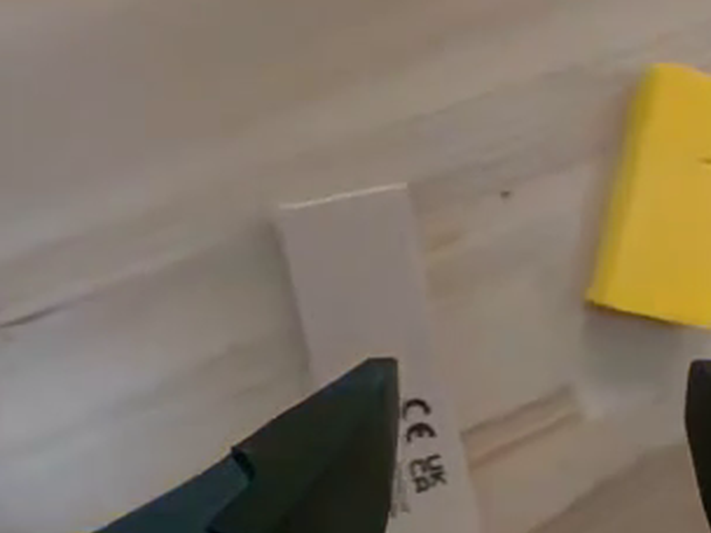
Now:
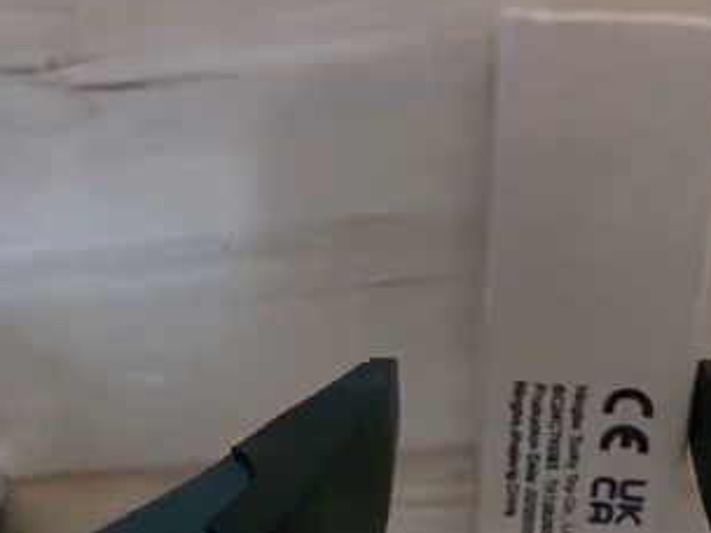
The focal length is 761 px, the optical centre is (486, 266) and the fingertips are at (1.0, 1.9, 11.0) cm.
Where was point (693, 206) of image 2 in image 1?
[412, 284]
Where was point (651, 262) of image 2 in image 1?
[399, 322]
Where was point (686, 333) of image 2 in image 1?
[435, 358]
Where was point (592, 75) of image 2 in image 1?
[331, 229]
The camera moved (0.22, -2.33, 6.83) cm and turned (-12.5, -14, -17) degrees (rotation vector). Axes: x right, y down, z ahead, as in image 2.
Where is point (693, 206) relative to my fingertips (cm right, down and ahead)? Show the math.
Match in image 1: (412, 284)
Lens distortion: small
With the camera's turn undone = (412, 284) rotated by (12.5, 14, 17) degrees = (621, 122)
Parallax in y = 122 - 206 = -84 px
Pixels from centre = 122 - 266 = -144 px
Depth = (focal length · move down - pixels from centre · move ahead) / parallax = (761 · (-2.33) - (-144) · 6.83) / (-84) = (-1773.13 - (-983.52)) / (-84) = -789.61 / (-84) = 9.4 cm
Right of the camera = (x - centre x) · depth / focal length = (693 - 486) · 9.4 / 761 = 2.6 cm
Down from the camera = (y - centre y) · depth / focal length = (206 - 266) · 9.4 / 761 = -0.7 cm
From the fingertips = (right, down, depth) - fingertips = (2.6, -0.7, 9.4) - (1.0, 1.9, 11.0) = (1.6, -2.6, -1.6) cm
Would closing now pinch that exact spot? no
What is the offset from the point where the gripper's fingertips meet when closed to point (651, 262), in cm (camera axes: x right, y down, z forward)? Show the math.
Match in image 1: (399, 322)
Lens distortion: small
With the camera's turn undone = (399, 322) rotated by (12.5, 14, 17) degrees = (596, 156)
Parallax in y = 156 - 262 = -106 px
Pixels from centre = 156 - 266 = -110 px
Depth = (focal length · move down - pixels from centre · move ahead) / parallax = (761 · (-2.33) - (-110) · 6.83) / (-106) = (-1773.13 - (-751.3)) / (-106) = -1021.83 / (-106) = 9.6 cm
Right of the camera = (x - centre x) · depth / focal length = (651 - 486) · 9.6 / 761 = 2.1 cm
Down from the camera = (y - centre y) · depth / focal length = (262 - 266) · 9.6 / 761 = -0.1 cm
From the fingertips = (right, down, depth) - fingertips = (2.1, -0.1, 9.6) - (1.0, 1.9, 11.0) = (1.1, -2.0, -1.4) cm
Would closing now pinch that exact spot? no
